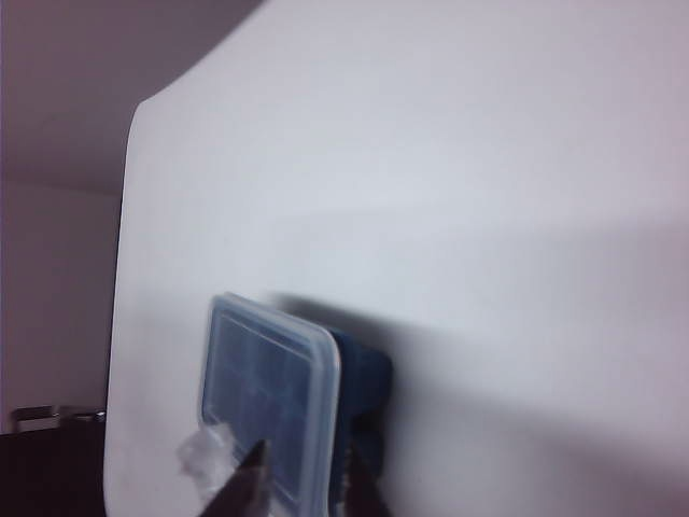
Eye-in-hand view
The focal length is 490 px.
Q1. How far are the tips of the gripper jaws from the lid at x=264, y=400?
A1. Approximately 114 millimetres.

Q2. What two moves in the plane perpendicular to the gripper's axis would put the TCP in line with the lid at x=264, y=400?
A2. Left by 29 millimetres / down by 76 millimetres.

